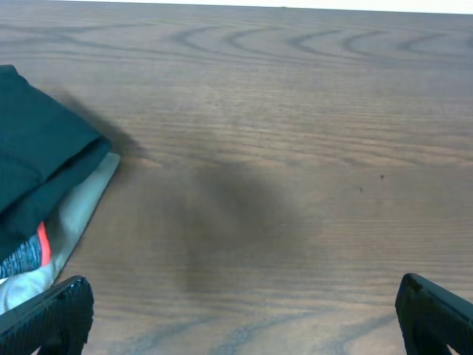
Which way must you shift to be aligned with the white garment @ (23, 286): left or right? Left
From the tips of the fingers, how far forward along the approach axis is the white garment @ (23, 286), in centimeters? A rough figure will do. Approx. 15 centimeters
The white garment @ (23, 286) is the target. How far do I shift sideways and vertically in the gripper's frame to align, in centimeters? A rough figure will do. 20 centimeters left, then 15 centimeters down
